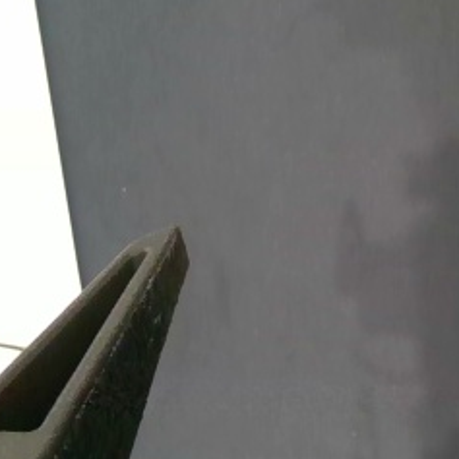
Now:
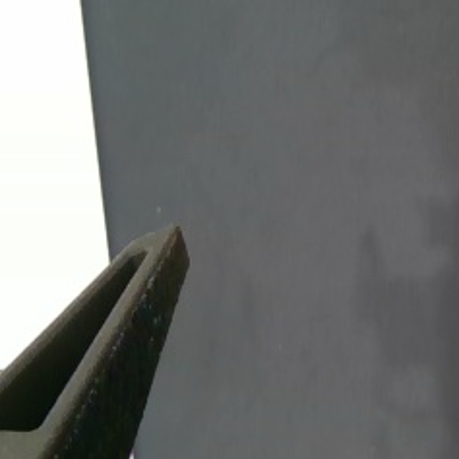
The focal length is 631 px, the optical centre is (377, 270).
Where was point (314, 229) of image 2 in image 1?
[290, 209]
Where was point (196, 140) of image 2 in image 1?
[163, 115]
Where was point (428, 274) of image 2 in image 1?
[411, 255]
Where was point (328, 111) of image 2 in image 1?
[302, 83]
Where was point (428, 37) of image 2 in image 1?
[409, 3]
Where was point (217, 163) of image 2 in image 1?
[186, 139]
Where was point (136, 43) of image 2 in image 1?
[94, 9]
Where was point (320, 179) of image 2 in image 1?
[295, 156]
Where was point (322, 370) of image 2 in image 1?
[301, 355]
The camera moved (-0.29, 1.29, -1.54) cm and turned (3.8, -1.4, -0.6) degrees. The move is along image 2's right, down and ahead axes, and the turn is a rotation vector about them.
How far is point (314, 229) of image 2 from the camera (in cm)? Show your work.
Same point in image 1: (290, 209)
Lens distortion: small
With the camera's turn undone = (290, 209) rotated by (-3.8, 1.4, 0.6) degrees = (306, 250)
Disparity in y = 250 − 229 = 21 px
Pixels from centre = 250 − 270 = -20 px
Depth = (focal length × move down − pixels from centre × move ahead) ÷ disparity = (631 × 1.29 − (-20) × (-1.54)) ÷ 21 = (813.99 − 30.8) ÷ 21 = 783.19 ÷ 21 = 37.3 cm
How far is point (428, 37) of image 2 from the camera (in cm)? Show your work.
Same point in image 1: (409, 3)
Lens distortion: small
With the camera's turn undone = (409, 3) rotated by (-3.8, 1.4, 0.6) degrees = (426, 51)
Disparity in y = 51 − 37 = 14 px
Pixels from centre = 51 − 270 = -219 px
Depth = (focal length × move down − pixels from centre × move ahead) ÷ disparity = (631 × 1.29 − (-219) × (-1.54)) ÷ 14 = (813.99 − 337.26) ÷ 14 = 476.73 ÷ 14 = 34.1 cm
